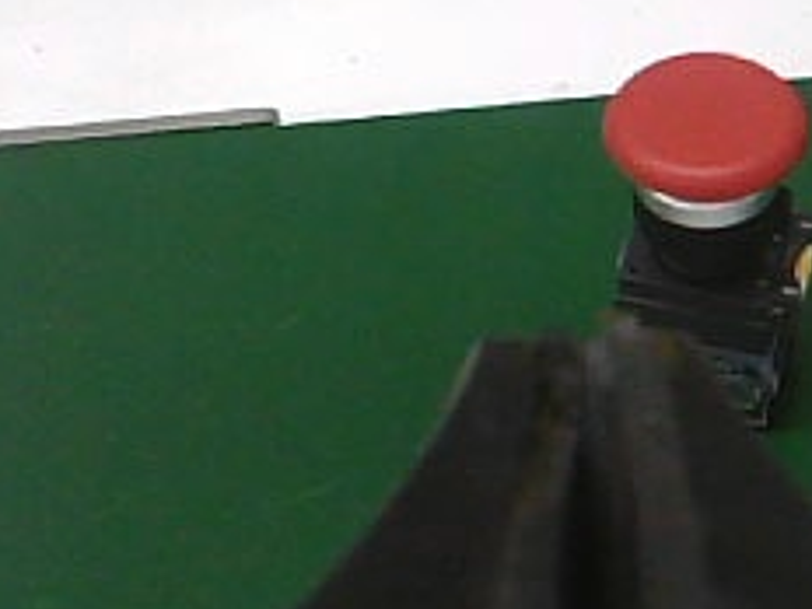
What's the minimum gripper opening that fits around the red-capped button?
That'd be about 3.8cm.
